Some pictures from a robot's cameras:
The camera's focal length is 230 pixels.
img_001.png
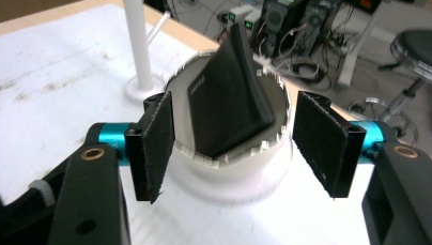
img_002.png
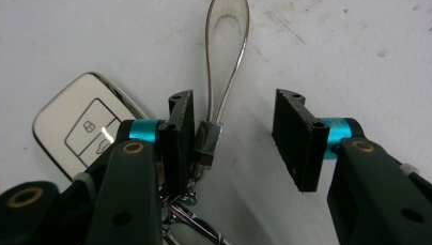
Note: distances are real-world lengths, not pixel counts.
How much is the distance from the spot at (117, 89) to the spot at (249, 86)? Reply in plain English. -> Measured point to point, the spot at (117, 89) and the spot at (249, 86) are 6.6 cm apart.
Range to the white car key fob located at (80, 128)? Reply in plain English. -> The z-distance from the camera to the white car key fob located at (80, 128) is 10.7 cm.
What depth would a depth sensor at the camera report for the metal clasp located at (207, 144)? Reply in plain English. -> The metal clasp located at (207, 144) sits 9.2 cm from the camera.
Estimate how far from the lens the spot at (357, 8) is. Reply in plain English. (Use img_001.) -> The spot at (357, 8) appears at a camera distance of 230.3 cm.
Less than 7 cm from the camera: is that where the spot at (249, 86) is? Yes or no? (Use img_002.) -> No
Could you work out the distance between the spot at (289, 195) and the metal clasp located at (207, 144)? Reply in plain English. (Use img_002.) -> The spot at (289, 195) and the metal clasp located at (207, 144) sit about 4.2 cm from each other.
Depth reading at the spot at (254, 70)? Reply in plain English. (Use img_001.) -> From the lens, the spot at (254, 70) is about 18.8 cm away.
